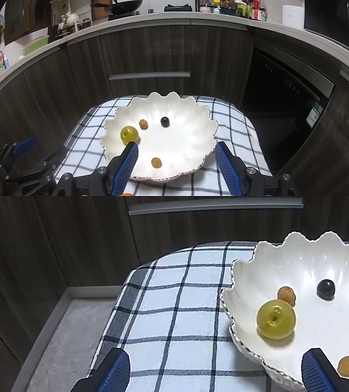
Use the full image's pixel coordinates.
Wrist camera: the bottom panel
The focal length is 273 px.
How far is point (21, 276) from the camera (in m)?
0.792
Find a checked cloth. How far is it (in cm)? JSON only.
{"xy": [175, 333], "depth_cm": 35.6}
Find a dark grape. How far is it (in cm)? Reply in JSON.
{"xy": [325, 289], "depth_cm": 37.4}
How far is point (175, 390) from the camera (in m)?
0.288
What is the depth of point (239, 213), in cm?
88.2
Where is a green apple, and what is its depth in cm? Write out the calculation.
Pixel: (275, 318)
Edges: (276, 299), (276, 341)
Span in pixels = 341 − 299 = 42 px
True span ≈ 4.9 cm
Depth = focal length × true span / span in pixels = 273 × 4.9 / 42 = 31.9 cm
